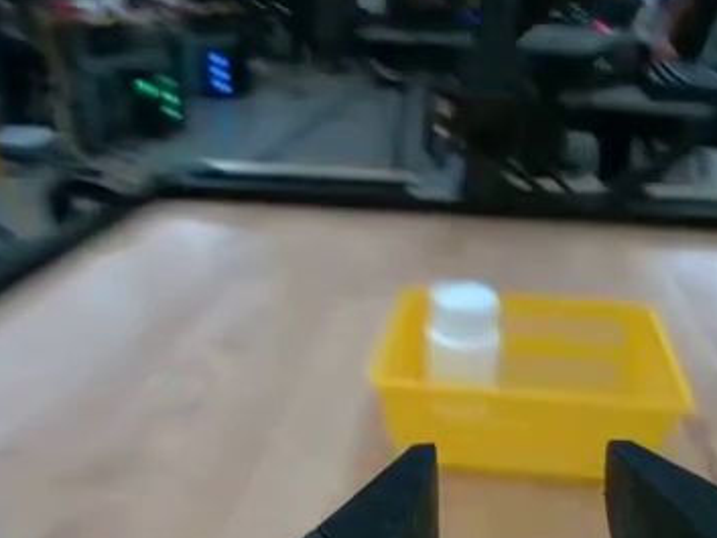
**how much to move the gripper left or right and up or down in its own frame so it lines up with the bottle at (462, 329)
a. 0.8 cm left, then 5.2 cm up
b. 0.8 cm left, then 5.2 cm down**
b. 0.8 cm left, then 5.2 cm down

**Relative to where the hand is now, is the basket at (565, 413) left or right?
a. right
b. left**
a. right

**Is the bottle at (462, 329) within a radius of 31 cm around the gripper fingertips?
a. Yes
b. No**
a. Yes

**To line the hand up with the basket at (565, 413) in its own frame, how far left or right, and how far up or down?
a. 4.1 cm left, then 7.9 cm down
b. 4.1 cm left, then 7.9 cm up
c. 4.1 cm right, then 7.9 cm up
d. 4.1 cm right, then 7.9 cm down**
d. 4.1 cm right, then 7.9 cm down

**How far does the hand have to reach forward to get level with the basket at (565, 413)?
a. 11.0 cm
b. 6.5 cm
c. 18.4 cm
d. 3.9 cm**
c. 18.4 cm

